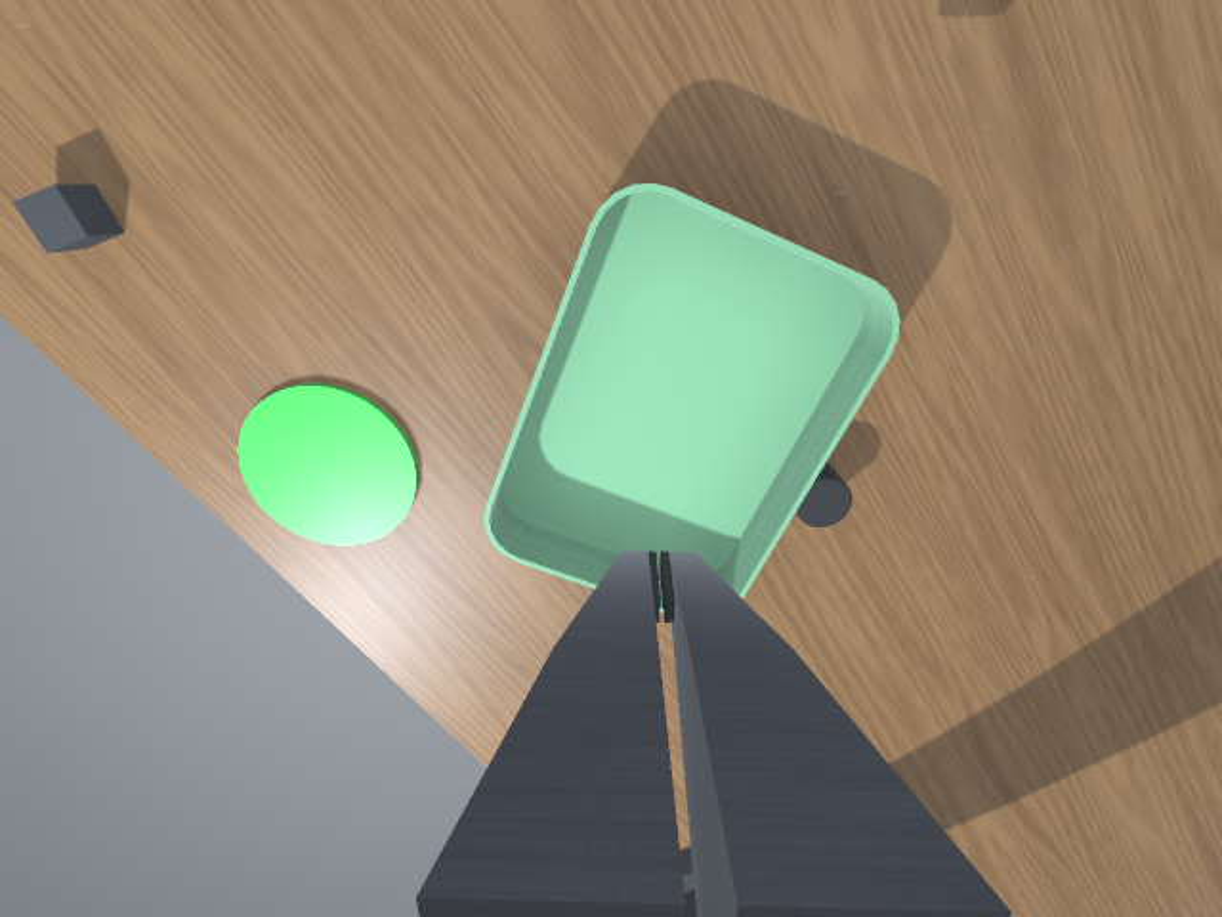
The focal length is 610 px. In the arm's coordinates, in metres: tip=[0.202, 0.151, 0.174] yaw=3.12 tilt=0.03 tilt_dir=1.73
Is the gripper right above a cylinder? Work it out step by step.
Cylinder: pixel (825, 499)
Where the gripper would land: (641, 397)
Offset right in the picture ≈ 0.085 m
Offset up in the picture ≈ -0.041 m
Picture right, in the arm's axes = (cos(yaw), sin(yaw)) = (cos(3.12), sin(3.12)) = (-1.000, 0.022)
Picture up, in the arm's axes = (-sin(yaw), cos(yaw)) = (-0.022, -1.000)
Move = offset right * picture right + offset up * picture up = 0.085 * (-1.000, 0.022) + (-0.041) * (-0.022, -1.000) = (-0.084, 0.043) m
Target = tip + move = (0.202, 0.151) + (-0.084, 0.043) = (0.118, 0.194) m
Length of the move = sqrt((-0.084)^2 + 0.043^2) = 0.094 m
Lined up (within 0.02 m)? 0.094 >= 0.02, so no
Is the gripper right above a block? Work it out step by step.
Block: pixel (69, 216)
Where the gripper would land: (641, 397)
Offset right in the picture ≈ -0.225 m
Offset up in the picture ≈ 0.076 m
Picture right, in the arm's axes = (cos(yaw), sin(yaw)) = (cos(3.12), sin(3.12)) = (-1.000, 0.022)
Picture up, in the arm's axes = (-sin(yaw), cos(yaw)) = (-0.022, -1.000)
Move = offset right * picture right + offset up * picture up = -0.225 * (-1.000, 0.022) + 0.076 * (-0.022, -1.000) = (0.223, -0.081) m
Target = tip + move = (0.202, 0.151) + (0.223, -0.081) = (0.425, 0.070) m
Length of the move = sqrt(0.223^2 + (-0.081)^2) = 0.237 m
Lined up (within 0.02 m)? 0.237 >= 0.02, so no
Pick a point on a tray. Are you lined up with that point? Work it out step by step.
Tray: pixel (684, 392)
Where the gripper would land: (641, 397)
Offset right in the picture ≈ 0.020 m
Offset up in the picture ≈ 0.002 m
Picture right, in the arm's axes = (cos(yaw), sin(yaw)) = (cos(3.12), sin(3.12)) = (-1.000, 0.022)
Picture up, in the arm's axes = (-sin(yaw), cos(yaw)) = (-0.022, -1.000)
Move = offset right * picture right + offset up * picture up = 0.020 * (-1.000, 0.022) + 0.002 * (-0.022, -1.000) = (-0.020, -0.002) m
Target = tip + move = (0.202, 0.151) + (-0.020, -0.002) = (0.182, 0.149) m
Length of the move = sqrt((-0.020)^2 + (-0.002)^2) = 0.02010 m
Lined up (within 0.02 m)? 0.02010 >= 0.02, so no
